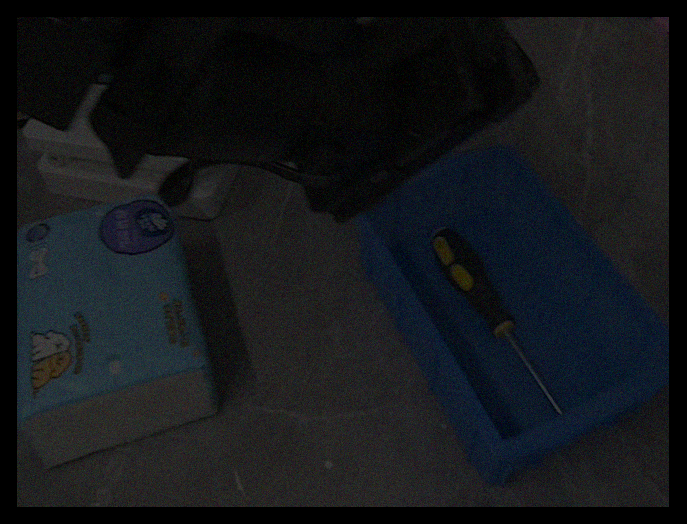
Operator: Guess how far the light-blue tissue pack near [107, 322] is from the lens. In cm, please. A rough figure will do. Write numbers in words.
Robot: thirty-eight centimetres
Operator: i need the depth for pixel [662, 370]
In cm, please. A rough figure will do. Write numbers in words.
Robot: thirty-six centimetres
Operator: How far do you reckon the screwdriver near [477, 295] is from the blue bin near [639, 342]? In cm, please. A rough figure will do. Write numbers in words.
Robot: eleven centimetres
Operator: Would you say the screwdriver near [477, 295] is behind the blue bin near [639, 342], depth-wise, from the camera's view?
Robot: yep
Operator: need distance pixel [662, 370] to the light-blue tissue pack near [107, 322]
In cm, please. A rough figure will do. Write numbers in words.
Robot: thirty-one centimetres
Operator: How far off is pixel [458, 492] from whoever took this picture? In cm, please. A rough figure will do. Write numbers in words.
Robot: thirty-eight centimetres
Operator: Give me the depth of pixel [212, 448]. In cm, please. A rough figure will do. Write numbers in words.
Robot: forty centimetres
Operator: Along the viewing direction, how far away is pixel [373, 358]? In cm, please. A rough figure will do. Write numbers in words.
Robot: forty-four centimetres
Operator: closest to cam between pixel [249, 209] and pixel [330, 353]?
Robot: pixel [330, 353]
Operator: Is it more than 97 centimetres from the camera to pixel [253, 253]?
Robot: nope
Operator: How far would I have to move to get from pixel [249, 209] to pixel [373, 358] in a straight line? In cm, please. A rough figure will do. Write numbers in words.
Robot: sixteen centimetres
